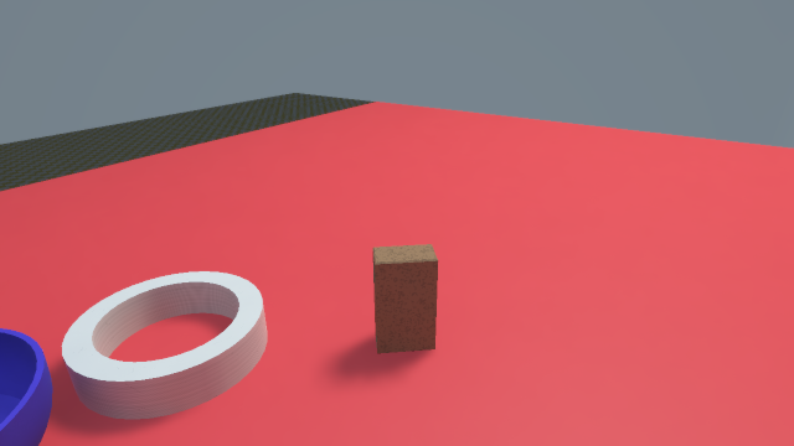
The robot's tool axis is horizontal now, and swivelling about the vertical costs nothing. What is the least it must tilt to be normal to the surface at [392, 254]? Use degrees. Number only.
90
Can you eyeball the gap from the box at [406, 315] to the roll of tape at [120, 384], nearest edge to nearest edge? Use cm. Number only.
6.5
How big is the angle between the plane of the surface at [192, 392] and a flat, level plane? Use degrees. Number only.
90
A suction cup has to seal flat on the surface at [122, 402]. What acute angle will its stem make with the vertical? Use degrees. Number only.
90
